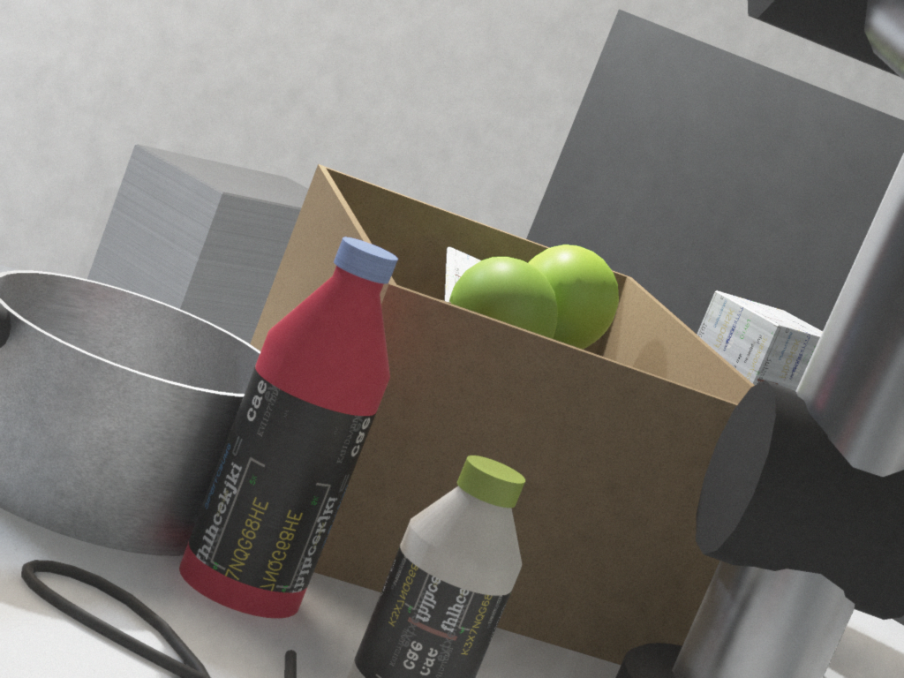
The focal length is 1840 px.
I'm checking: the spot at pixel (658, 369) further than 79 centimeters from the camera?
yes
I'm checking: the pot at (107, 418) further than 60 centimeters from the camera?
yes
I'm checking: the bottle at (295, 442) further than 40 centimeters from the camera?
yes
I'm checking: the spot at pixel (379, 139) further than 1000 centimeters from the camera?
no
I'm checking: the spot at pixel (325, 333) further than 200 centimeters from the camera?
no
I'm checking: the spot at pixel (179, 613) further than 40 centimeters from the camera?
yes
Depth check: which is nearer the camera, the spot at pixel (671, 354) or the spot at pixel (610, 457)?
the spot at pixel (610, 457)
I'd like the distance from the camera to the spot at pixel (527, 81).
480.0 centimeters
